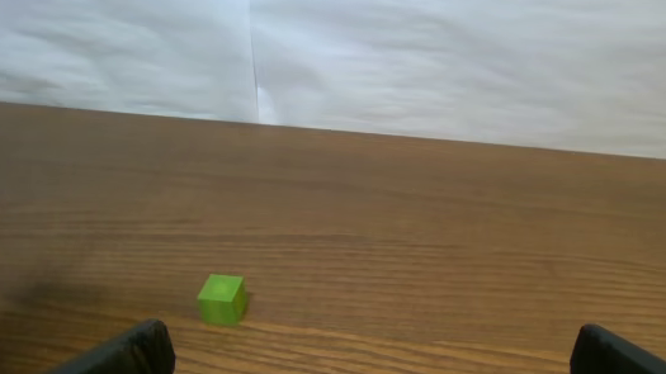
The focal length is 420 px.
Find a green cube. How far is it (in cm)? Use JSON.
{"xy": [221, 298], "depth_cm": 30.8}
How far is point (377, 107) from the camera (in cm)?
61.1
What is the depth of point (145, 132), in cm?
59.5
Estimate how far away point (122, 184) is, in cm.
47.6
